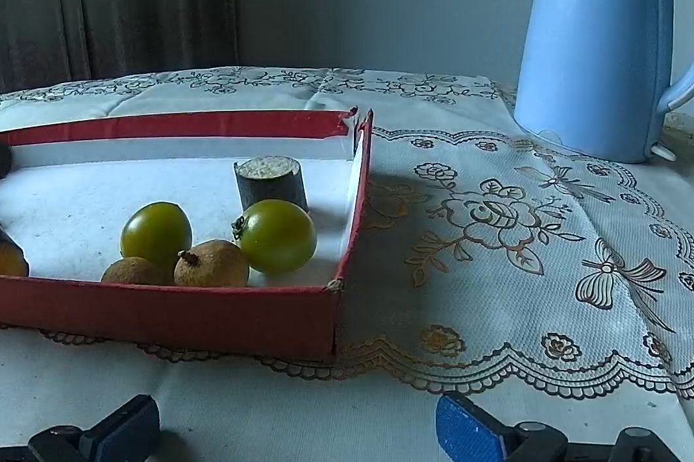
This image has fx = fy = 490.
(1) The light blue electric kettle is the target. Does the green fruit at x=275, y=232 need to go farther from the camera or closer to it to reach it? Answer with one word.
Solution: Farther
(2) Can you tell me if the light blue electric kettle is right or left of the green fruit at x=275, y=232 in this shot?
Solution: Right
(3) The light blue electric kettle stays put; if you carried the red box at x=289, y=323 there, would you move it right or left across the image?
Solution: Right
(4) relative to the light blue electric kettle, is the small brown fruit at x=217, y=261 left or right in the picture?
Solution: Left
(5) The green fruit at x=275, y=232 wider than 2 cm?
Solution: Yep
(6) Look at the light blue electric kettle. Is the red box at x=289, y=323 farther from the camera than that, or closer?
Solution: Closer
